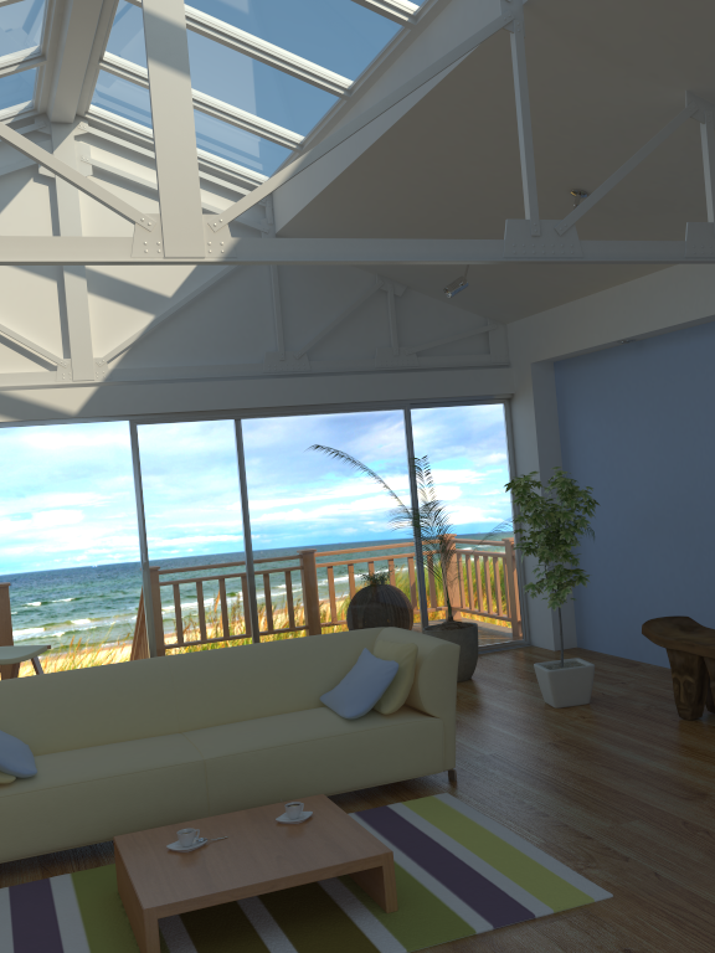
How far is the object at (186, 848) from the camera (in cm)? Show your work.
Endpoints: (166, 847), (207, 839)
Actual size ≈ 14.7 cm
Size in the image = √((207 − 166)² + (847 − 839)²) = 42 px
Focal length ≈ 1100 px
Distance = focal length × actual size / size in the image = 1100 × 14.7 / 42 = 385.0 cm
